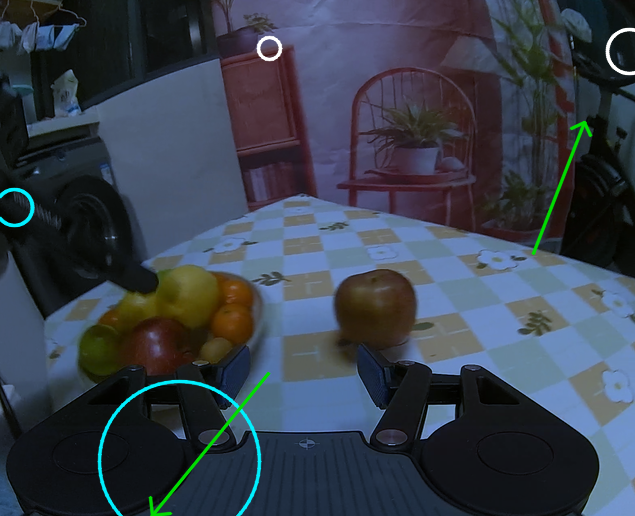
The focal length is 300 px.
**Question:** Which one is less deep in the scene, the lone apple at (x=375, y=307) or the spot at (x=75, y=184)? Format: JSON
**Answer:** {"answer": "lone apple at (x=375, y=307)"}

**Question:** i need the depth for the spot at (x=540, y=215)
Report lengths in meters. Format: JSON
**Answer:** {"answer_m": 0.926}

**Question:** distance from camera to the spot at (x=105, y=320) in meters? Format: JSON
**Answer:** {"answer_m": 0.246}

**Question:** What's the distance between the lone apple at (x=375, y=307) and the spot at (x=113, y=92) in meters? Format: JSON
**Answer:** {"answer_m": 1.469}

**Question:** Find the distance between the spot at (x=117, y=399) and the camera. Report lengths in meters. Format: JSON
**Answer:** {"answer_m": 0.067}

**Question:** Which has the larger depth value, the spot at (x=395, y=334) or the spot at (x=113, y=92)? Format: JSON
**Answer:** {"answer": "spot at (x=113, y=92)"}

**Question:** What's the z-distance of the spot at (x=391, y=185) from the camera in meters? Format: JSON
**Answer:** {"answer_m": 0.890}

